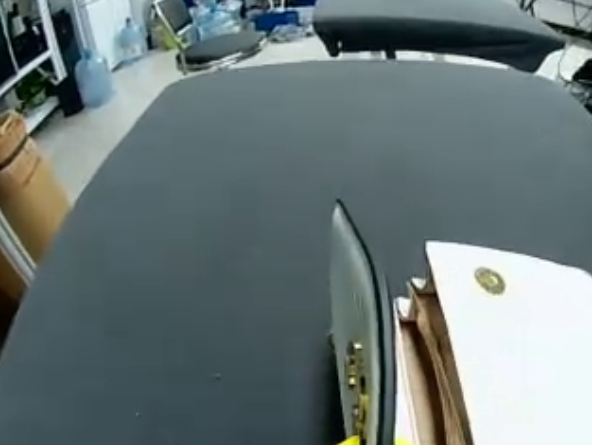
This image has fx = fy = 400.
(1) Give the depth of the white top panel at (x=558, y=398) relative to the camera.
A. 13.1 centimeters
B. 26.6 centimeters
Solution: A. 13.1 centimeters
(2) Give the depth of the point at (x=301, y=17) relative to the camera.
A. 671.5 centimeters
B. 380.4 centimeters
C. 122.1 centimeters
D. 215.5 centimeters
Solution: B. 380.4 centimeters
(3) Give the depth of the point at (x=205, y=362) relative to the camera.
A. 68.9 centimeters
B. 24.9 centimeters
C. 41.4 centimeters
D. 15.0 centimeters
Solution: B. 24.9 centimeters
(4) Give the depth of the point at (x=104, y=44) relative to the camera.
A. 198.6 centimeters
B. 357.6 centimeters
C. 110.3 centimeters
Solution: B. 357.6 centimeters
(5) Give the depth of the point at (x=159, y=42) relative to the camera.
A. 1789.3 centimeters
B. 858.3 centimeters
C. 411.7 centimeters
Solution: C. 411.7 centimeters
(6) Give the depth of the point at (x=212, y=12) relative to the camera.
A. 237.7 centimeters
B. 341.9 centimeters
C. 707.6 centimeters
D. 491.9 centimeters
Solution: B. 341.9 centimeters
